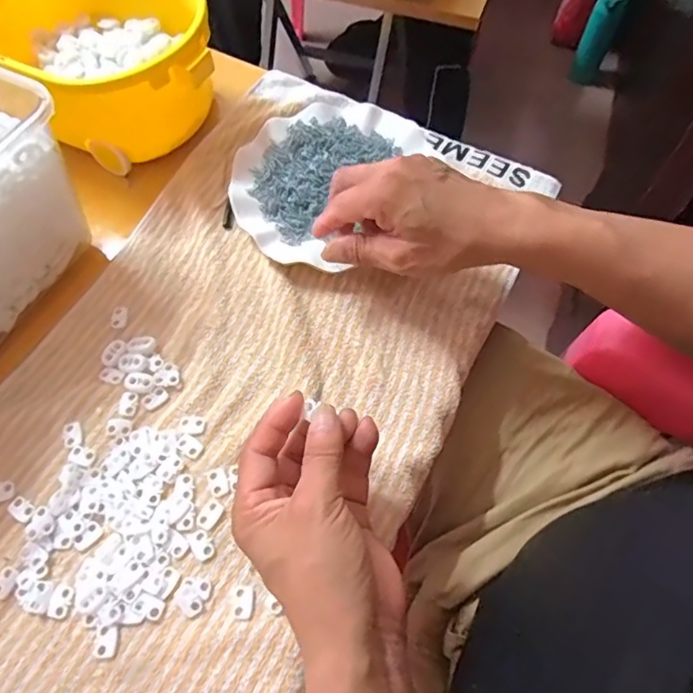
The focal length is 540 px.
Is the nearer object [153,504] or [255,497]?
[255,497]

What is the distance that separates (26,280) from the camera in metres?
0.407

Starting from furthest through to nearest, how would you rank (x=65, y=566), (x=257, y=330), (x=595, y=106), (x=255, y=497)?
(x=595, y=106) > (x=257, y=330) > (x=65, y=566) > (x=255, y=497)

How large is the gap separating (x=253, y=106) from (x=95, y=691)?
505 millimetres

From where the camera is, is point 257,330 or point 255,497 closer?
point 255,497

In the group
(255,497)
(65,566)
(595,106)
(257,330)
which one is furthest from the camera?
(595,106)

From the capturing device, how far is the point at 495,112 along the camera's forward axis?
1576mm

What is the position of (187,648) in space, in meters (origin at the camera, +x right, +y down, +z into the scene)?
(-0.096, 0.182, 0.324)

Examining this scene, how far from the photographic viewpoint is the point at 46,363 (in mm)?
419

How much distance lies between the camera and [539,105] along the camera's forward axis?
4.987 feet

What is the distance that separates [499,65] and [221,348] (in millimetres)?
1420

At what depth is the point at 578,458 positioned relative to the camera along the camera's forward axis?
1.403 feet

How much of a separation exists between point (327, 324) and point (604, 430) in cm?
23.6

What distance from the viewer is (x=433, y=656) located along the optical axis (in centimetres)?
37.7

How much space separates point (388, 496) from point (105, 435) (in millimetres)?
204

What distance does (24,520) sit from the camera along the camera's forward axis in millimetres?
353

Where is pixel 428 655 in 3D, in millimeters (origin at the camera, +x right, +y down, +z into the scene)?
(56, 214, 377)

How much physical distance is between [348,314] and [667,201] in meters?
1.221

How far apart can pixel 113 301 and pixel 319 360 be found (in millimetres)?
179

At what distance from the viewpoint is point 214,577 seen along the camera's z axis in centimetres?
34.2

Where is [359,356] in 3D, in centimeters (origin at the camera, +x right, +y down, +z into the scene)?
(1.0, 0.8, 41.4)

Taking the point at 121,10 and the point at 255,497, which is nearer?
the point at 255,497

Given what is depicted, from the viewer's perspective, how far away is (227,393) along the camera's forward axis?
15.68 inches
